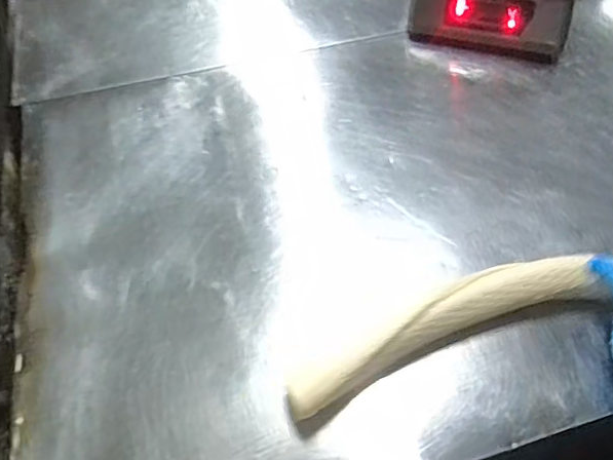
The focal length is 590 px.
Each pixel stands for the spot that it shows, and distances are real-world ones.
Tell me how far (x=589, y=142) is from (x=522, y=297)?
27.4 cm

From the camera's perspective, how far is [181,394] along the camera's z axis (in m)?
0.57

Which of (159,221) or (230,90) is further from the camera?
(230,90)

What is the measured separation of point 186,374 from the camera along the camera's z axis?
0.58 m

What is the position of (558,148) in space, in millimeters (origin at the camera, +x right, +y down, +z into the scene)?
(319, -104, 718)

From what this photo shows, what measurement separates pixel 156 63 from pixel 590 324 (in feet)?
2.17

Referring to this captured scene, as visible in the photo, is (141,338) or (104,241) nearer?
(141,338)

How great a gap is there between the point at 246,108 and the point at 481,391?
0.47 metres

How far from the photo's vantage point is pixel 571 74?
0.78 m

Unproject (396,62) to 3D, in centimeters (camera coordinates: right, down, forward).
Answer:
(13.0, -24.1, 83.3)

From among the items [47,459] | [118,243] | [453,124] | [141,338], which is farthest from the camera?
[453,124]

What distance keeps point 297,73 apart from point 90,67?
0.943 ft

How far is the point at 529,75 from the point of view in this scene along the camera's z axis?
2.609 ft

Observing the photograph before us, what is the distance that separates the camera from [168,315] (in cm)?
62.6

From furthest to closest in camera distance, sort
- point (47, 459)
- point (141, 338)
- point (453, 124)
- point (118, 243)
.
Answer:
point (453, 124), point (118, 243), point (141, 338), point (47, 459)

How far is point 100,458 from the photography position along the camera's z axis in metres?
0.54

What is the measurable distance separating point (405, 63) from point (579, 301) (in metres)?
0.42

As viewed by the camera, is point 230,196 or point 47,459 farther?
point 230,196

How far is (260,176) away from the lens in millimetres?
717

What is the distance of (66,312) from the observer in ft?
2.10

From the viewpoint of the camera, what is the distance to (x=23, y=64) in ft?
2.84

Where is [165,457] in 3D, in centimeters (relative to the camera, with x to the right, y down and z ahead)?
(-12.2, 19.9, 53.9)

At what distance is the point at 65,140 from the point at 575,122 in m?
0.65
